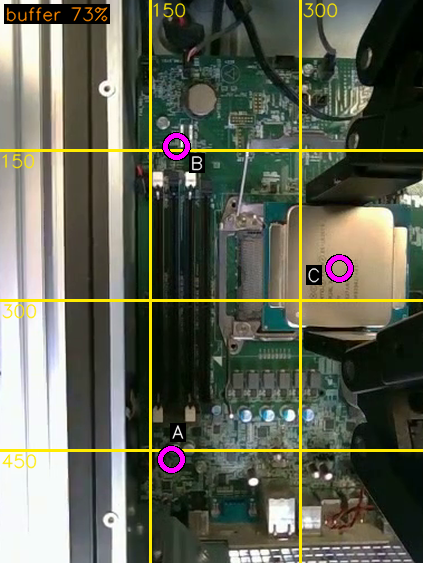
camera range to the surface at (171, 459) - 29.2 centimetres
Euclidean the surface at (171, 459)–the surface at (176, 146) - 20.9 centimetres
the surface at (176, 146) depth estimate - 29.1 centimetres
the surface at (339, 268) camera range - 14.1 centimetres
